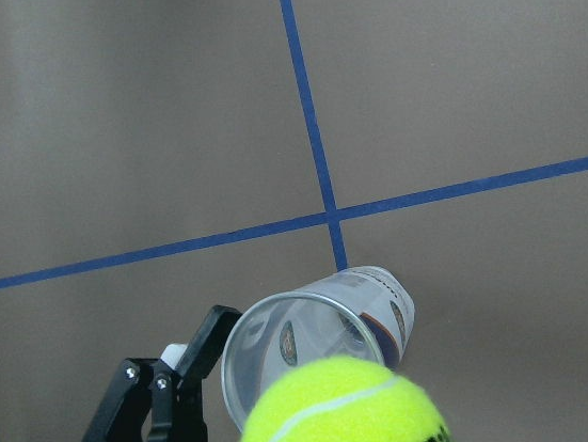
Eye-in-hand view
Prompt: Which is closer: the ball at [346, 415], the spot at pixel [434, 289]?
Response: ball at [346, 415]

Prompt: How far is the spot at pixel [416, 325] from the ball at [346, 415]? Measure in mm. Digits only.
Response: 295

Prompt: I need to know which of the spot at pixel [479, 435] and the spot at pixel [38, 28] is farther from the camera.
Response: spot at pixel [38, 28]

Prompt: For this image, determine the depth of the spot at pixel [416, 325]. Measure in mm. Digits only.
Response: 409

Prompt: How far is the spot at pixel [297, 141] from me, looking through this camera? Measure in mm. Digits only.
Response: 434

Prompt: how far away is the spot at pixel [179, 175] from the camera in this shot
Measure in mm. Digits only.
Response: 464

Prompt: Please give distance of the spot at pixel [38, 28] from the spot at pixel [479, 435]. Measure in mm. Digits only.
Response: 563

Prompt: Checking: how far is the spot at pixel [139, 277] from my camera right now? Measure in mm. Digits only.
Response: 476

